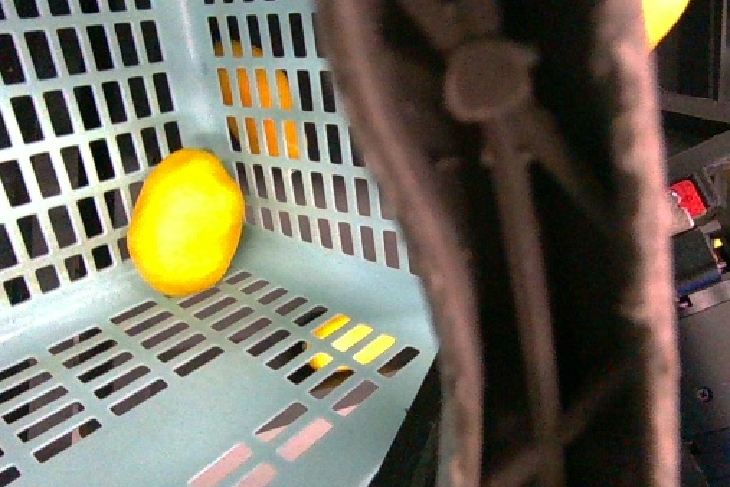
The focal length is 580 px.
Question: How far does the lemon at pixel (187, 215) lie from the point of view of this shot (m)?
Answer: 0.295

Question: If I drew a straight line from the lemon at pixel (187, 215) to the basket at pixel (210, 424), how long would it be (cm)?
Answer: 11.1

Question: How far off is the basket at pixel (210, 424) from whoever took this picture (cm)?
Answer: 23.5

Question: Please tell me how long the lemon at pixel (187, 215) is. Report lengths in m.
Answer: 0.079

